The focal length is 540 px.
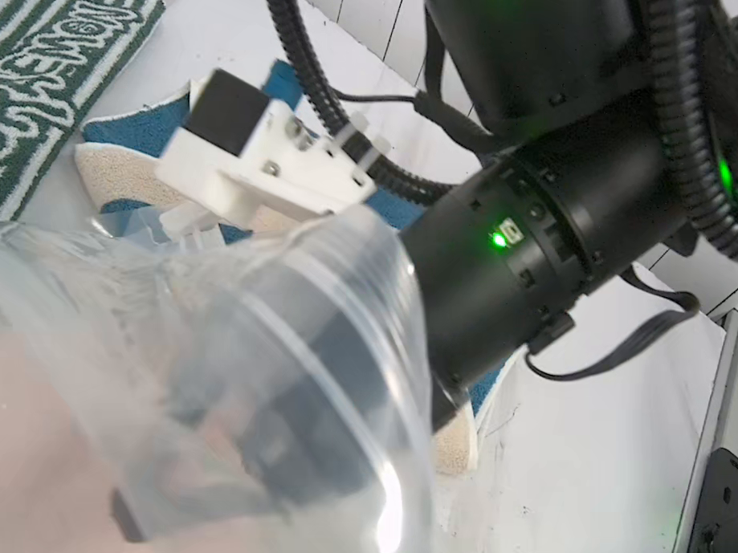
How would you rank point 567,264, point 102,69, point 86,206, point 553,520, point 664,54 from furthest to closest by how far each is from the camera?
1. point 102,69
2. point 86,206
3. point 553,520
4. point 567,264
5. point 664,54

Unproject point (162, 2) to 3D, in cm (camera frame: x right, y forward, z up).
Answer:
(-20.2, 57.0, 25.4)

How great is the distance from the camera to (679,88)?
0.421 feet

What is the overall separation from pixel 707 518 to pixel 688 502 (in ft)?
0.053

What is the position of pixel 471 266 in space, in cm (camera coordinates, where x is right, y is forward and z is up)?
(3.2, 16.4, 0.2)

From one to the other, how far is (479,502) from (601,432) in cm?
13.4

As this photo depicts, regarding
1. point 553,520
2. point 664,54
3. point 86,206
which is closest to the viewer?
point 664,54

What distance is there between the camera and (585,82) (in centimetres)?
13.9

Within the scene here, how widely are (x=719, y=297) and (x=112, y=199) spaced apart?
1.967 feet

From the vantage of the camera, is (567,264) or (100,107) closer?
(567,264)

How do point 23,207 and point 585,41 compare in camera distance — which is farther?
point 23,207

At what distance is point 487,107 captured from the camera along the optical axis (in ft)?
0.519

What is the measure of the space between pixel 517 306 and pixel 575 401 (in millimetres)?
300

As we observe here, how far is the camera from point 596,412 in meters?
0.423

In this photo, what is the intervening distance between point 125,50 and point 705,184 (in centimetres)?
46.1

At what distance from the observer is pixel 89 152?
0.377m

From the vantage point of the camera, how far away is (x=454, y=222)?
6.73 inches

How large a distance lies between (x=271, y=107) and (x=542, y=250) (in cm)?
10.6

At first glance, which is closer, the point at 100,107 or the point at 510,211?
the point at 510,211

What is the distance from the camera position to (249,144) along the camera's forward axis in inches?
7.72

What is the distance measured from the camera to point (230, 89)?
20.0 centimetres

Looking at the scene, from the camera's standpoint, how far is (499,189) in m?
0.169

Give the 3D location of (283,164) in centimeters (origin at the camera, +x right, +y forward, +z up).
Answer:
(-3.0, 20.3, 3.8)
